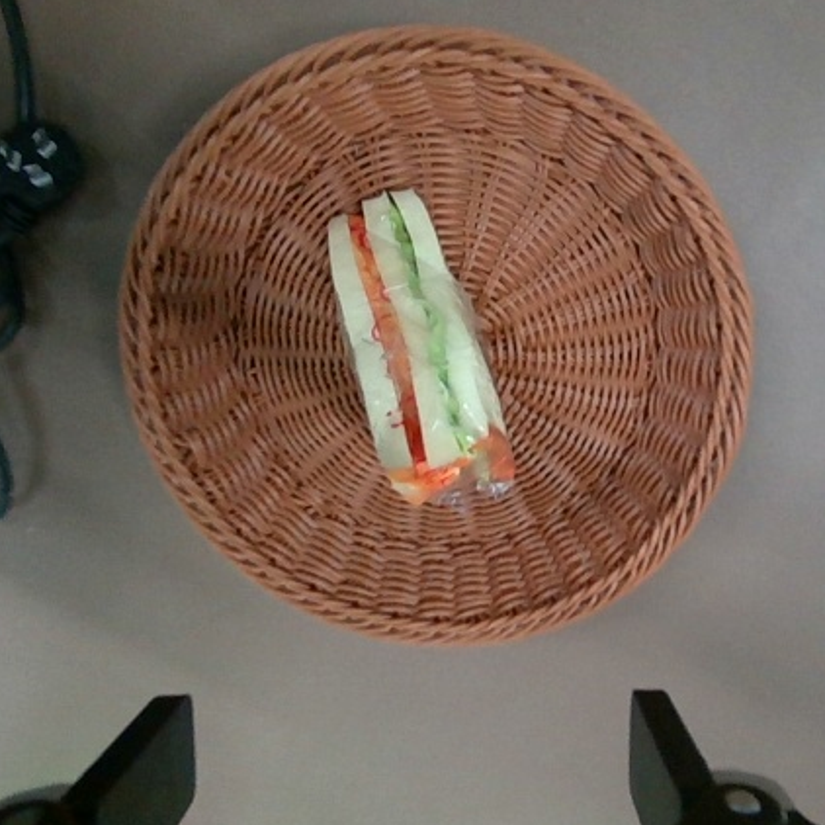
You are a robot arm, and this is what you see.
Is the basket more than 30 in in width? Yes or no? no
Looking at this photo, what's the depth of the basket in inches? 13.5 in
